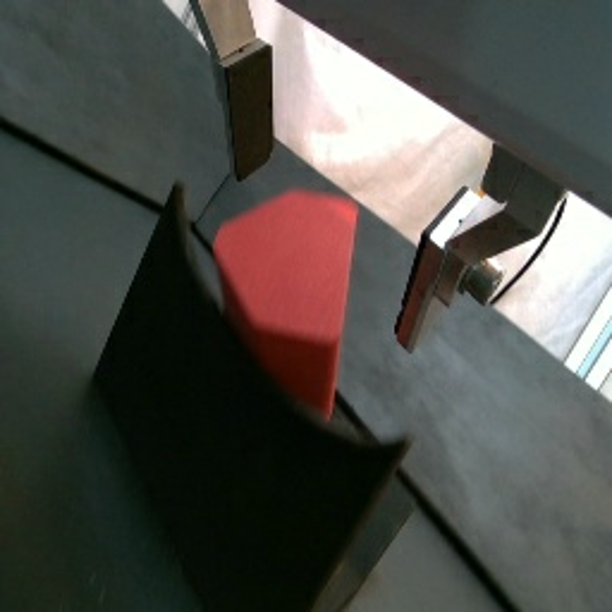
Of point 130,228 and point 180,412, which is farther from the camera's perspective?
point 130,228

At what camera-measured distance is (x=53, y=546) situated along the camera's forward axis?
0.104 meters

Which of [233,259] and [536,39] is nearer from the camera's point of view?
[536,39]

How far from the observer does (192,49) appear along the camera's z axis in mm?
503

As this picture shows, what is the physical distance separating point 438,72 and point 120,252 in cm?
27.0

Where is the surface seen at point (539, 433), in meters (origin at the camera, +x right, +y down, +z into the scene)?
(0.214, 0.084, 0.330)

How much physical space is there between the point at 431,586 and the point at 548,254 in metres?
0.403

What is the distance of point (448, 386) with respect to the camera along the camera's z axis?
1.167ft

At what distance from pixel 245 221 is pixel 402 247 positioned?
1.169 feet

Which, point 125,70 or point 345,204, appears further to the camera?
point 125,70

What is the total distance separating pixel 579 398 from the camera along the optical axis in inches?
13.85

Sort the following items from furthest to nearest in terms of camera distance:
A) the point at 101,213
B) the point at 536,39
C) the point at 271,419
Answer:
1. the point at 101,213
2. the point at 271,419
3. the point at 536,39

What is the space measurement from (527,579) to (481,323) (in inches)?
7.49

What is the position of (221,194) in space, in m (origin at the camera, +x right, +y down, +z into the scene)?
(-0.108, -0.118, 0.520)

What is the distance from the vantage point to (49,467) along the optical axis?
0.396 ft

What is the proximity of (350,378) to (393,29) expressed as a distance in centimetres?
29.7

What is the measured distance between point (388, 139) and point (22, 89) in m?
0.464

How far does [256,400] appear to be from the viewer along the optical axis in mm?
120

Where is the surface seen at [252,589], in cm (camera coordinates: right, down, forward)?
(-1.4, 6.4, 11.3)

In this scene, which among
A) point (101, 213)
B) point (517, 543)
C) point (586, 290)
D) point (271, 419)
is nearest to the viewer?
point (271, 419)

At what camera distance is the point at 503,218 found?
91 mm

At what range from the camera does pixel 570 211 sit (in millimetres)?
482

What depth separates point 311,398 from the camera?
12.3 centimetres
